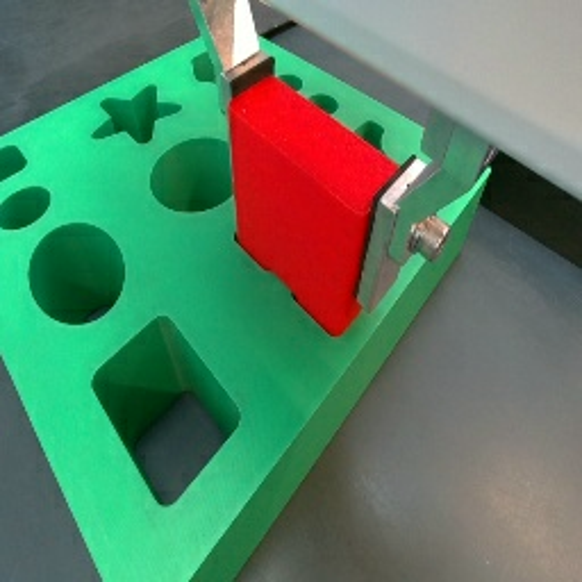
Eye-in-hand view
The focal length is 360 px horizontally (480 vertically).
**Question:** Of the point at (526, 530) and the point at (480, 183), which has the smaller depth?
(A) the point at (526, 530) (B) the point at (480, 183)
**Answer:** A

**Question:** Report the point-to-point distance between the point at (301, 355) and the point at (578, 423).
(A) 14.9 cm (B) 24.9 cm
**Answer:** A

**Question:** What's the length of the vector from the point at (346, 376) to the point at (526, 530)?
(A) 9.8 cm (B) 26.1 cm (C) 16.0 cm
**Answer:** A

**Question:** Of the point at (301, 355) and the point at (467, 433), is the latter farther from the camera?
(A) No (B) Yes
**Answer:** B

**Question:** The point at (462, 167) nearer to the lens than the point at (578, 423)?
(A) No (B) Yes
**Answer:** B

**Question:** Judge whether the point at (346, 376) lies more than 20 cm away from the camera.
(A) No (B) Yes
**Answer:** A

